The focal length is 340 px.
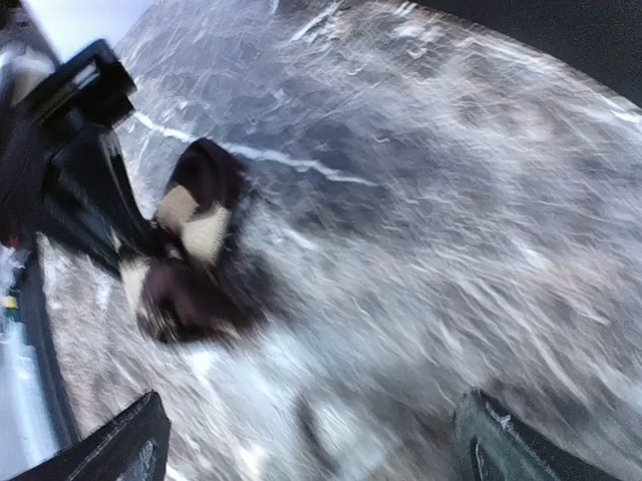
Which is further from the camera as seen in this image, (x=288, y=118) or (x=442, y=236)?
(x=288, y=118)

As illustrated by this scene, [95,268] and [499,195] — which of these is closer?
[499,195]

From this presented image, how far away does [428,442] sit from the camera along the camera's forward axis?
0.320 ft

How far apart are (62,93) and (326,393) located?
0.16m

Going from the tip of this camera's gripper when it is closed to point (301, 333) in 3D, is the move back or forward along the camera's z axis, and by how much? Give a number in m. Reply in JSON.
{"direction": "forward", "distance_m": 0.039}

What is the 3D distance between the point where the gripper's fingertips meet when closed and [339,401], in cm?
2.6

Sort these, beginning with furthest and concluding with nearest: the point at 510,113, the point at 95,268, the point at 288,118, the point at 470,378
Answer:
1. the point at 95,268
2. the point at 288,118
3. the point at 510,113
4. the point at 470,378

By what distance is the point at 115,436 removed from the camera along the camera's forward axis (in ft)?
0.21

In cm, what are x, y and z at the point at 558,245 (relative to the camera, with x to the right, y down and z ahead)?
(8.5, 0.1, 9.8)

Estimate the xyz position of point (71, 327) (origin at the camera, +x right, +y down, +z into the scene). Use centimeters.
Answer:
(-19.1, 6.8, 22.2)

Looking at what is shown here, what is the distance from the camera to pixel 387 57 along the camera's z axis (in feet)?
0.52

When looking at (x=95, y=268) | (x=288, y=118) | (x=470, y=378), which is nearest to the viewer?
(x=470, y=378)

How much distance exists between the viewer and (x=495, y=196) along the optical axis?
11.4cm

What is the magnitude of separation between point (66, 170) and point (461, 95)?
166mm

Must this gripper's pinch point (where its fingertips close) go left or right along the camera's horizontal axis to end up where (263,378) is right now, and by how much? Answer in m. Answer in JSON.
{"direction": "left", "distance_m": 0.020}

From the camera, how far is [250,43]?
0.22 m

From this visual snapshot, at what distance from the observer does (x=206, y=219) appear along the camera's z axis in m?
0.16

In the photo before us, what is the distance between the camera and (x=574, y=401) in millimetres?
79

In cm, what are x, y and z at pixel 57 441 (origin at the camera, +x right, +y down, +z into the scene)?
(-20.6, 16.3, 19.3)

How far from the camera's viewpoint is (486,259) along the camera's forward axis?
109 millimetres

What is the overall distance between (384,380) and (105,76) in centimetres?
16.1

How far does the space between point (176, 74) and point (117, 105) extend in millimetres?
152

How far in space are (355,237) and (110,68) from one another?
12.1 centimetres

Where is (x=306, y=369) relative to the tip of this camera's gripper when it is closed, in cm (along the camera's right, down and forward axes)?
(-0.2, -0.2, 3.3)

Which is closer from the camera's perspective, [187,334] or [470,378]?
[470,378]

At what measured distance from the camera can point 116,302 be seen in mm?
198

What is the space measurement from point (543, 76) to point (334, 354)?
0.486ft
